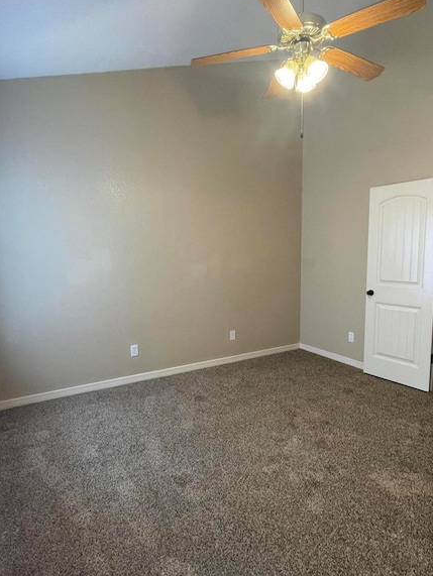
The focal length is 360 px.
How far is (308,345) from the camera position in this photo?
4.80 metres

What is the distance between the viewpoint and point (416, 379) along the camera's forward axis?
3.43 metres

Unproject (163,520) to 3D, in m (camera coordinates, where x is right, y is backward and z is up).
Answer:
(-0.28, -1.95, -1.25)

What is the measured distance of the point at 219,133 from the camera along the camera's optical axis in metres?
4.11

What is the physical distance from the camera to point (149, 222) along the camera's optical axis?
3.85 metres

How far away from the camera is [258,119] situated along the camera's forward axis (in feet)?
14.1

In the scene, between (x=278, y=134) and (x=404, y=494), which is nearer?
(x=404, y=494)

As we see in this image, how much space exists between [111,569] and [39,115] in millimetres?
3474

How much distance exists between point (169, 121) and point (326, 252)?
2.36 metres

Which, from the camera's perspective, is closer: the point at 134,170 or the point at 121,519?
the point at 121,519

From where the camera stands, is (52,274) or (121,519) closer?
(121,519)

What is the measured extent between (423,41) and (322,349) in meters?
3.40

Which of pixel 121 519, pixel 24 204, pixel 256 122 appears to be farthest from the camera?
pixel 256 122

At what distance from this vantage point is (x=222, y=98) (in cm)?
408

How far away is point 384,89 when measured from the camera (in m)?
3.54

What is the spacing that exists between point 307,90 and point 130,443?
2752 millimetres

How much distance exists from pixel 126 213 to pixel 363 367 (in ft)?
10.1

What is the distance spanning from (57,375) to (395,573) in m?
3.16

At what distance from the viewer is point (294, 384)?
12.1 ft

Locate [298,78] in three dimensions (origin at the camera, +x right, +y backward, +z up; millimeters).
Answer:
(508, -2167, 1288)

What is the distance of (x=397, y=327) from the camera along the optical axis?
359 cm

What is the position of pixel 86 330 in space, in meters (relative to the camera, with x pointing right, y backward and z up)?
(-1.29, -3.68, -0.42)

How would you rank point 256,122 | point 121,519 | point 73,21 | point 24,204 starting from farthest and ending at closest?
point 256,122
point 24,204
point 73,21
point 121,519
